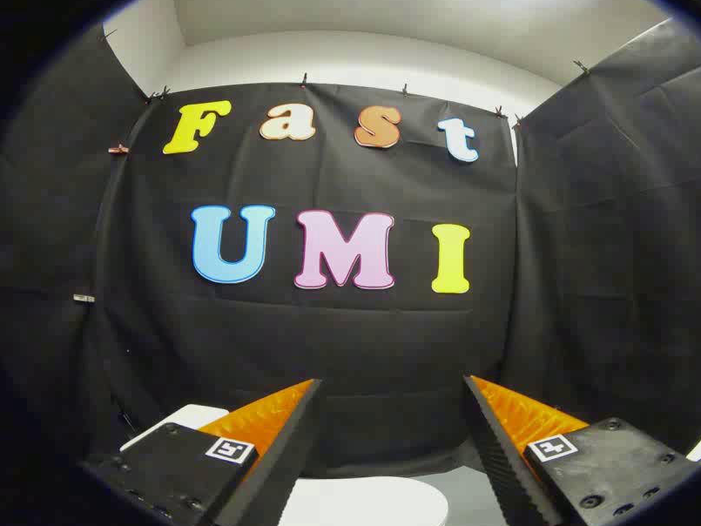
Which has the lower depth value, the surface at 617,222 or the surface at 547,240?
The surface at 617,222.

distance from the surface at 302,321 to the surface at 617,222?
Approx. 45.7 inches.

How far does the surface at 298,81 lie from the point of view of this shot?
Approx. 48.3 inches.

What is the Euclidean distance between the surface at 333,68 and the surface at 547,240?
Approx. 60.8 inches.

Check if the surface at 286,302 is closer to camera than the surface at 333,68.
Yes.

